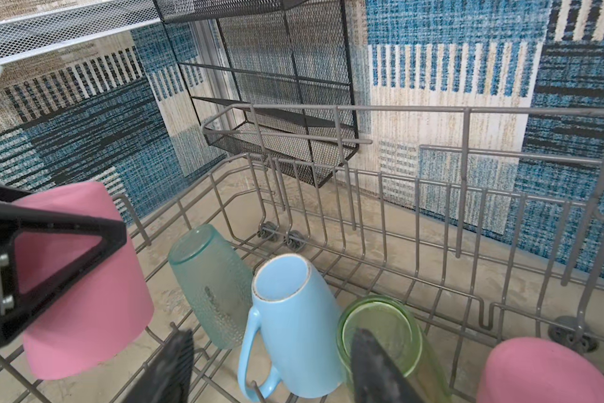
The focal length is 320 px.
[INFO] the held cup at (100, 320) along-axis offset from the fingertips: 3.1in
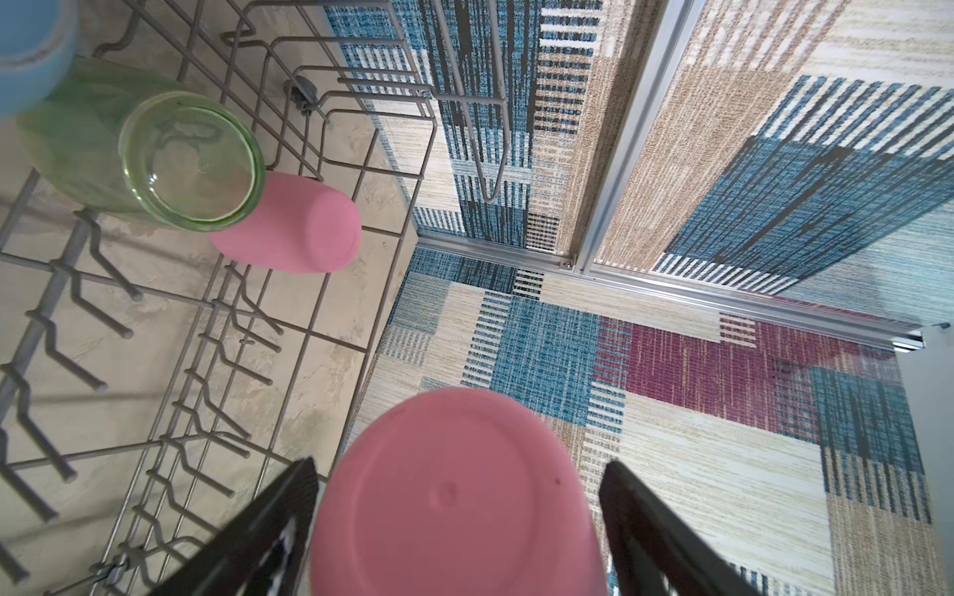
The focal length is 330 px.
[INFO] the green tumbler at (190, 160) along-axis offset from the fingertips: 4.5in
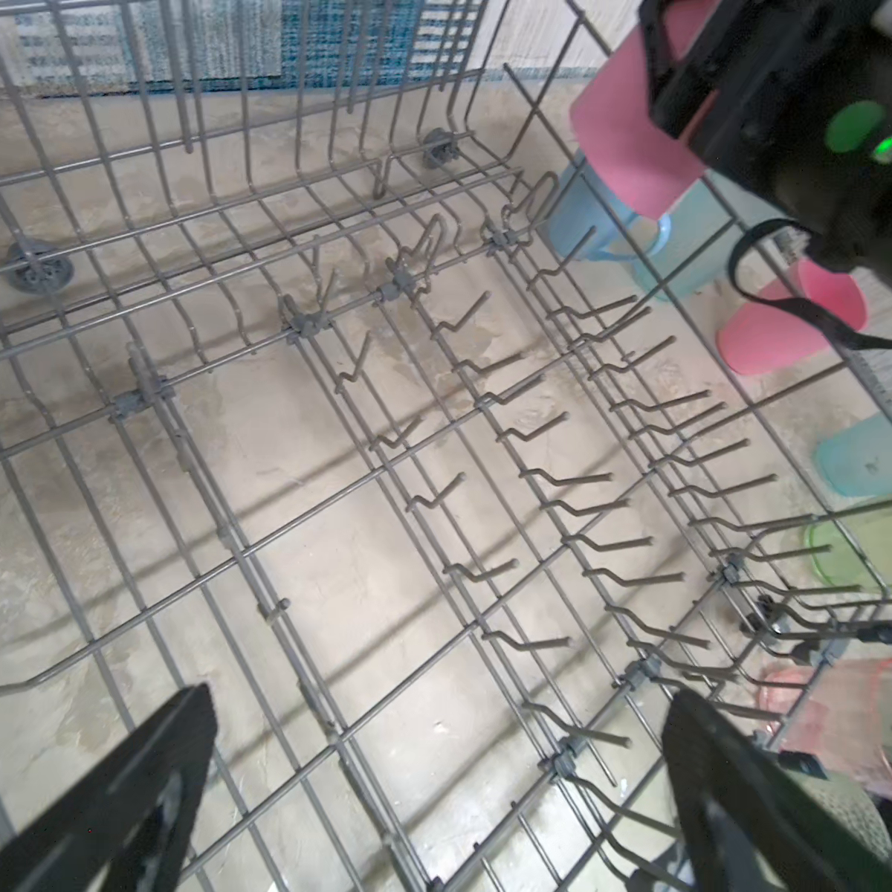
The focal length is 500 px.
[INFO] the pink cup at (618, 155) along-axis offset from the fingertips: 8.9in
